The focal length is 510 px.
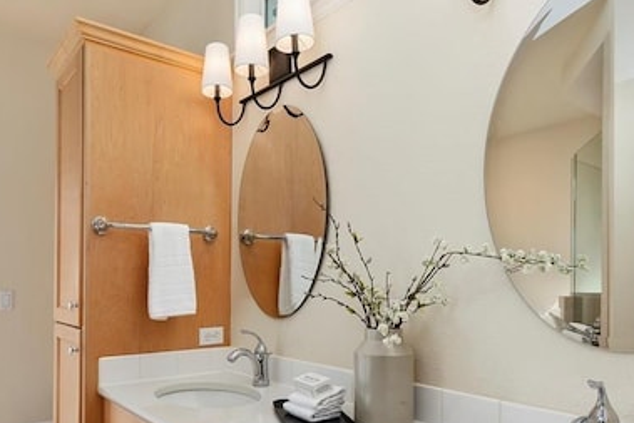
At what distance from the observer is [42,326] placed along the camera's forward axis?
8.98 feet

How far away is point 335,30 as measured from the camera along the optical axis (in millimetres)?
1711

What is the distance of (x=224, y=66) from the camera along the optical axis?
75.3 inches

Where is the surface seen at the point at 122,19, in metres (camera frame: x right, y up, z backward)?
(-1.07, 1.04, -2.81)

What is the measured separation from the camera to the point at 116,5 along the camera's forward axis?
268 centimetres

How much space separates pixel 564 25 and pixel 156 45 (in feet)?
4.45

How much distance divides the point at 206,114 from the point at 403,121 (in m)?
0.92

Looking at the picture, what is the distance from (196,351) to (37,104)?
1.91 meters

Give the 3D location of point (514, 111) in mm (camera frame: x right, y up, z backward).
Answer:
(435, 218, -1237)

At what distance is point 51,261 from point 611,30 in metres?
2.81

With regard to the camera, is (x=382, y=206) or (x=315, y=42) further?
(x=315, y=42)

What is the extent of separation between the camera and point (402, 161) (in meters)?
1.46

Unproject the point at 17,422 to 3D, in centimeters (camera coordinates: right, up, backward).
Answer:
(-167, -117, -258)

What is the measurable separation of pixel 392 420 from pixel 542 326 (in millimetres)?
401

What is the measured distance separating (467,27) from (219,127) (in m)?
1.08

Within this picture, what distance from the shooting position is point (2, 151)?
8.95 feet

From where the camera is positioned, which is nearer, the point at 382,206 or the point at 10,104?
the point at 382,206

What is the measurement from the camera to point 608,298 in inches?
41.0

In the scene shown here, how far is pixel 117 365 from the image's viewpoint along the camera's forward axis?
5.54 ft

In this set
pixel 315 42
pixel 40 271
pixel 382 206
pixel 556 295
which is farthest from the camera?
pixel 40 271

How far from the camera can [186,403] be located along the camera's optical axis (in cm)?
168

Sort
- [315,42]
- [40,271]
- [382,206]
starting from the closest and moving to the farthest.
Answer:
[382,206] < [315,42] < [40,271]

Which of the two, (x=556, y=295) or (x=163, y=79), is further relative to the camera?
(x=163, y=79)
